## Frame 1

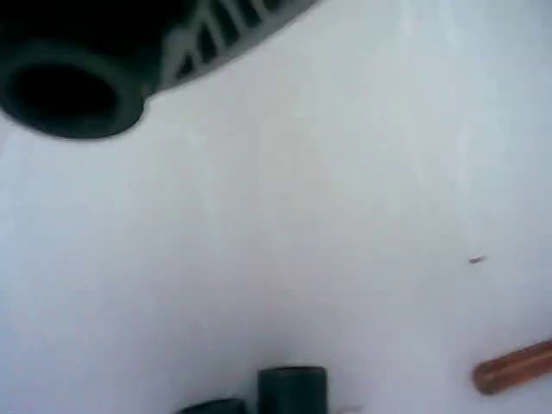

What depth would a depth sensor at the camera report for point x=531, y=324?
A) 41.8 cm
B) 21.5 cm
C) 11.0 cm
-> B) 21.5 cm
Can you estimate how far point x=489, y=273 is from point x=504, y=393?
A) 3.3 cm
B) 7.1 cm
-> B) 7.1 cm
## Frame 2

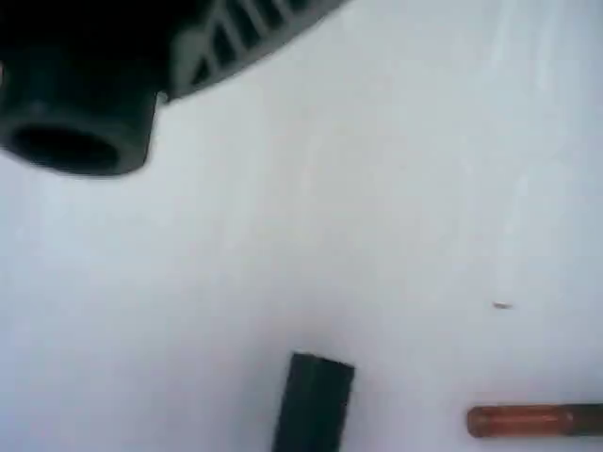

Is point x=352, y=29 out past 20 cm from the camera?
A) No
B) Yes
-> B) Yes
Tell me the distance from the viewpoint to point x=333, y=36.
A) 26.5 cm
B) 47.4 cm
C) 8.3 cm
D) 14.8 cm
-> A) 26.5 cm
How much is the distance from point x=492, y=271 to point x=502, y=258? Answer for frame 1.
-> 0.9 cm
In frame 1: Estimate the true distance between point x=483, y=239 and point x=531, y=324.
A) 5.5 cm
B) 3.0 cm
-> A) 5.5 cm
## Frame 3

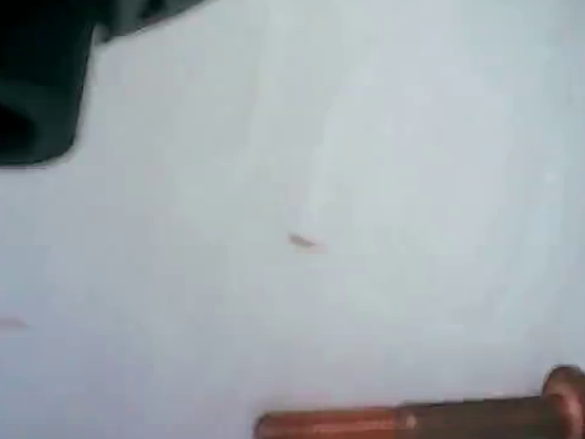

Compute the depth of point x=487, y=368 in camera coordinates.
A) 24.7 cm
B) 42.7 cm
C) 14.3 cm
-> A) 24.7 cm
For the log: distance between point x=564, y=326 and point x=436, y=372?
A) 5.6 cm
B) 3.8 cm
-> A) 5.6 cm
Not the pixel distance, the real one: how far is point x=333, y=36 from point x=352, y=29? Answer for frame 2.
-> 1.3 cm
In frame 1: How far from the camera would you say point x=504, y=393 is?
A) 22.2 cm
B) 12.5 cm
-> A) 22.2 cm
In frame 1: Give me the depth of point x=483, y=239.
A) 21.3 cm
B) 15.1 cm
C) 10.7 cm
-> A) 21.3 cm
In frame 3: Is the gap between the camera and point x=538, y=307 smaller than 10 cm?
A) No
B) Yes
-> A) No
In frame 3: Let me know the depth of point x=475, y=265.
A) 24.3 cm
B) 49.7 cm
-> A) 24.3 cm
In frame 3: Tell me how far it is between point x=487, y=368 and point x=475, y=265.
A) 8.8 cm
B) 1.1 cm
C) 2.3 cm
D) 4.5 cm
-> D) 4.5 cm
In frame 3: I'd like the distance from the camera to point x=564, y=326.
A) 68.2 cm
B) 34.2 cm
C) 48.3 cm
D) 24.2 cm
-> D) 24.2 cm
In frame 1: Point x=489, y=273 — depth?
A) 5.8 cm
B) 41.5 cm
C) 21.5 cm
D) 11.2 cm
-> C) 21.5 cm
